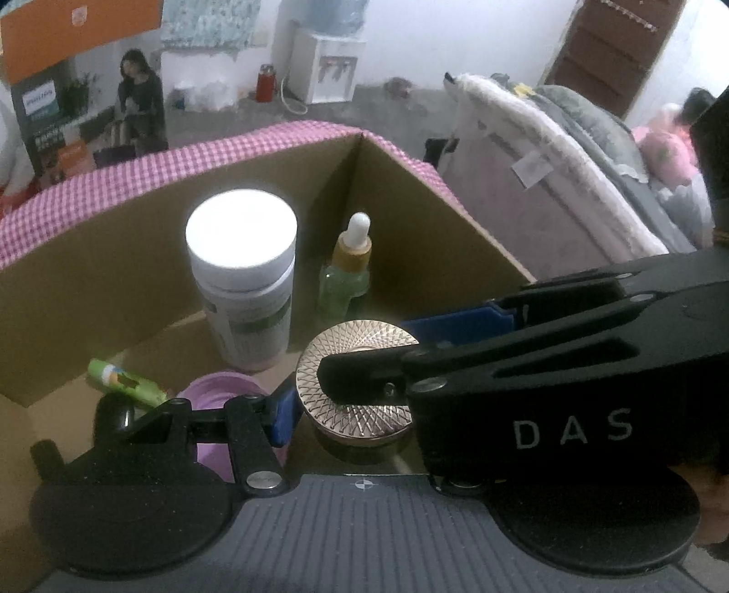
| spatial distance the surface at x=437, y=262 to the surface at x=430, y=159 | 0.575 metres |
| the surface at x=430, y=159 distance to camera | 0.692 metres |
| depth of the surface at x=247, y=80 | 1.275 metres |
